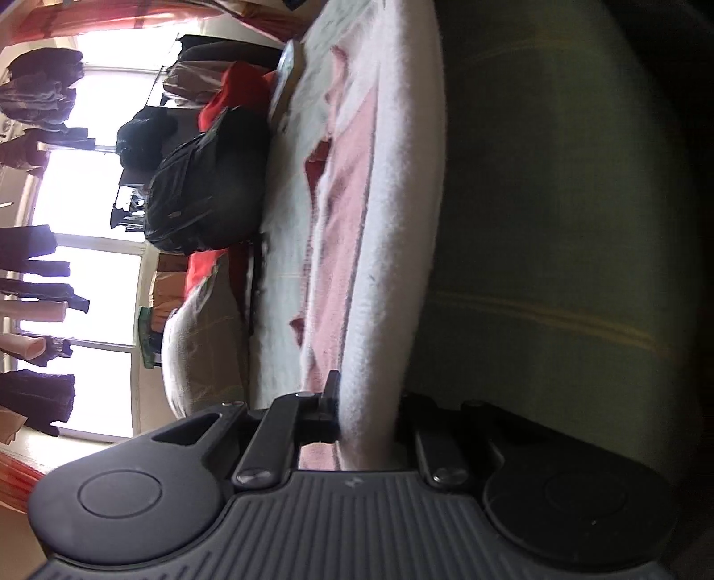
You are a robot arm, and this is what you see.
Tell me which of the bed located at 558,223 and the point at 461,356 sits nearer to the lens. bed located at 558,223
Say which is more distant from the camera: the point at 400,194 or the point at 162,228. point at 162,228
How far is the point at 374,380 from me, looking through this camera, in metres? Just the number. 0.092
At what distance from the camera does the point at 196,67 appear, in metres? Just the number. 1.485
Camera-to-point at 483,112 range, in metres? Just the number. 0.153
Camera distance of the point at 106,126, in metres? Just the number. 1.908
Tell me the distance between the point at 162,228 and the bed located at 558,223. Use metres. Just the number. 0.822
